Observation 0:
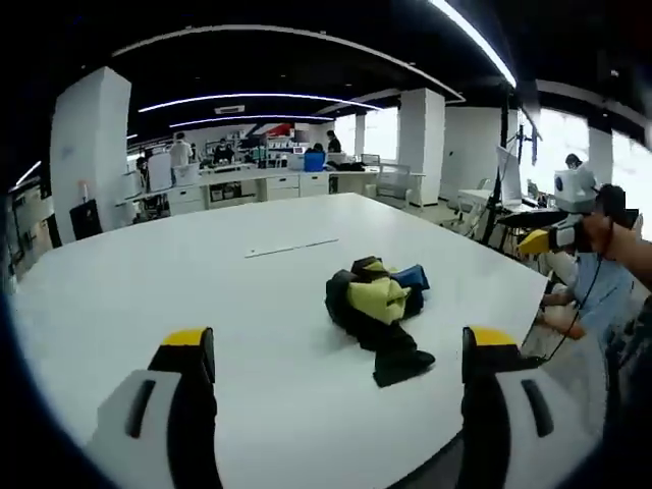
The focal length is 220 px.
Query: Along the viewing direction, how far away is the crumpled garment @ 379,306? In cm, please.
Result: 29.6 centimeters
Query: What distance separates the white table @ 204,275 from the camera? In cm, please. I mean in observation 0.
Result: 51.8 centimeters
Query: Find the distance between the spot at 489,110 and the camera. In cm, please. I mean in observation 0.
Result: 311.5 centimeters
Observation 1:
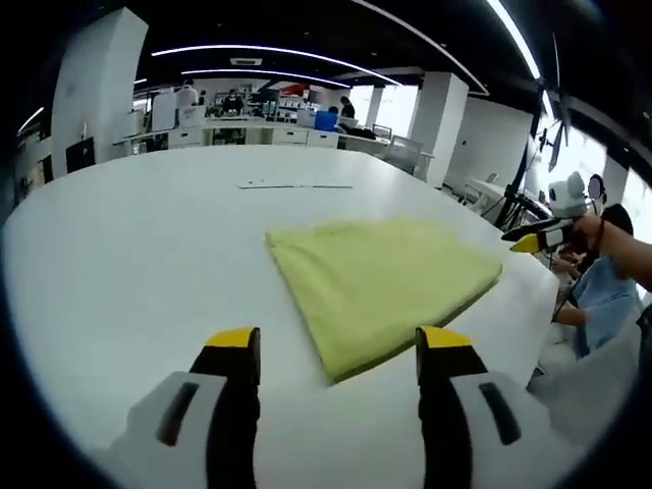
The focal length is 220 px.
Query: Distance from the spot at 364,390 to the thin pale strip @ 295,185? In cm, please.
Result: 45.3 centimeters
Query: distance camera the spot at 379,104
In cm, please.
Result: 538.1 centimeters
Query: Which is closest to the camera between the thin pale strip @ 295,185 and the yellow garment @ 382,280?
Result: The yellow garment
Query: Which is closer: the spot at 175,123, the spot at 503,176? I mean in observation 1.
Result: The spot at 175,123
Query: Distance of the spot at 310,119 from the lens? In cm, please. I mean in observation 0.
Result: 586.2 centimeters
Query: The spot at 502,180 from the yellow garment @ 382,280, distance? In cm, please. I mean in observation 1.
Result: 496.9 centimeters
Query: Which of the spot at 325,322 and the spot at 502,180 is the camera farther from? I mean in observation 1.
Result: The spot at 502,180
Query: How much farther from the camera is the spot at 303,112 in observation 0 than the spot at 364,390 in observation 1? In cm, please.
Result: 559.3 centimeters
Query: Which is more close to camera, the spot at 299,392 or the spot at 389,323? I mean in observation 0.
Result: The spot at 299,392
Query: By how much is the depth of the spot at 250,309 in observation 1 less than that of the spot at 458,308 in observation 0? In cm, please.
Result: 16.2 centimeters
